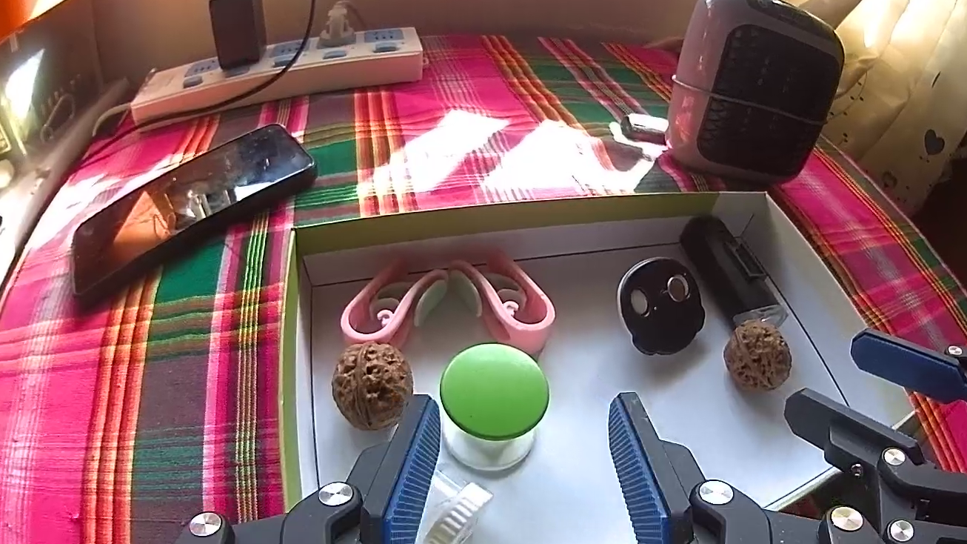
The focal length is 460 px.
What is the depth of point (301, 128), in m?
0.274
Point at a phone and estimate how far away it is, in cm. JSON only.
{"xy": [146, 228], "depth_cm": 18.2}
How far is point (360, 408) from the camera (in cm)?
13.6
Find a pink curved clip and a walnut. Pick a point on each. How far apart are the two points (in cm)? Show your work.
Pink curved clip: pixel (372, 318), depth ≈ 16.8 cm
Walnut: pixel (372, 375), depth ≈ 14.0 cm
Offset across the image ≈ 1.9 cm
Depth offset = 16.8 - 14.0 = 2.8 cm
Total distance = √(offset across the image² + depth offset²) = √(1.9² + 2.8²) = 3.4 cm
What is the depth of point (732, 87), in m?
0.239
